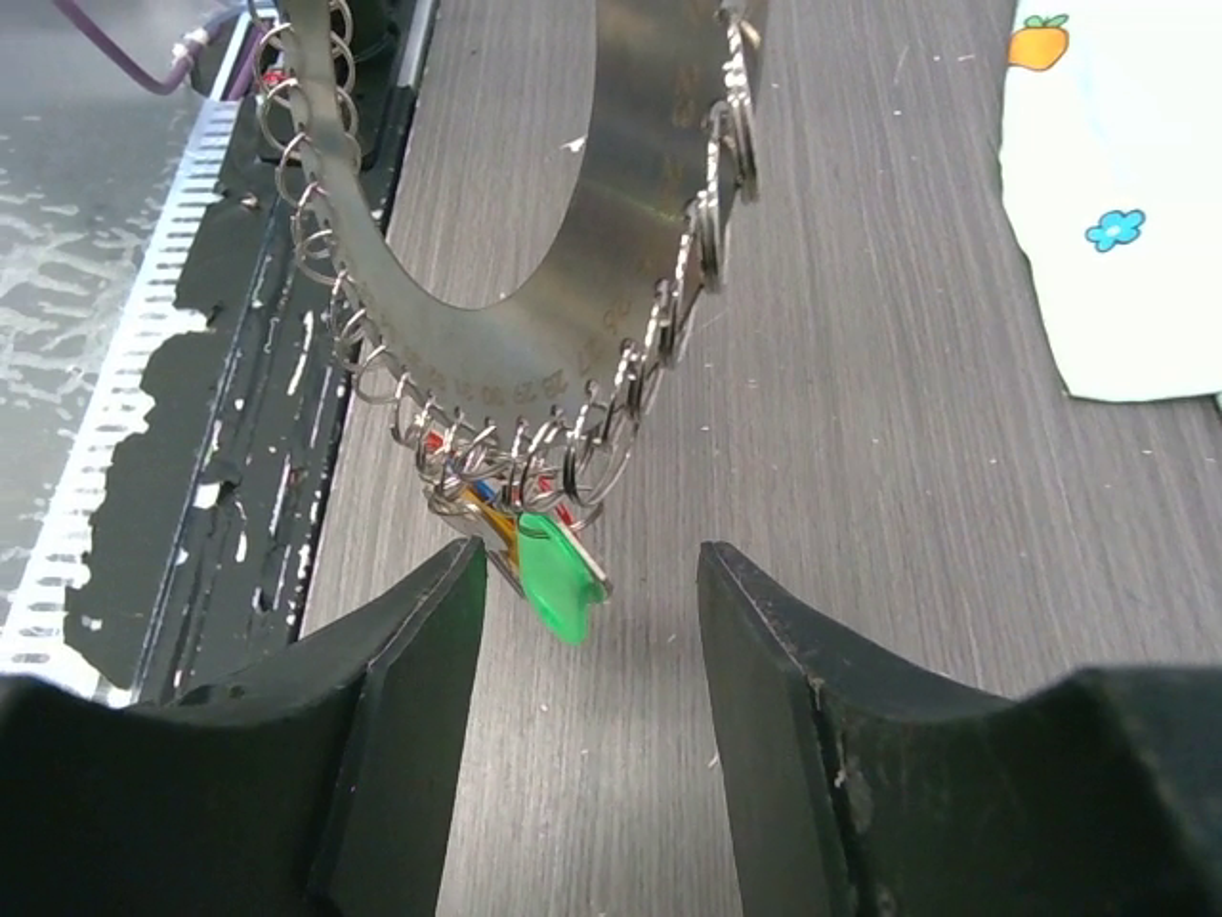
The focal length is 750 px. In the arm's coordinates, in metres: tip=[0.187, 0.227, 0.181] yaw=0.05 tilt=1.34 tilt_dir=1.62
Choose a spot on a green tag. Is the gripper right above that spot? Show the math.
Green tag: pixel (548, 545)
Where the gripper would land: (590, 569)
Gap right in the image ≈ -0.009 m
Gap up in the image ≈ 0.003 m
Image right, in the arm's axes = (cos(yaw), sin(yaw)) = (cos(0.05), sin(0.05)) = (0.999, 0.050)
Image up, in the arm's axes = (-sin(yaw), cos(yaw)) = (-0.050, 0.999)
Move = gap right × image right + gap up × image up = -0.009 × (0.999, 0.050) + 0.003 × (-0.050, 0.999) = (-0.009, 0.003) m
Goal = tip + move = (0.187, 0.227) + (-0.009, 0.003) = (0.178, 0.230) m
Distance to move = √((-0.009)² + 0.003²) = 0.009 m
Lined up (within 0.02 m)? 0.009 < 0.02, so yes
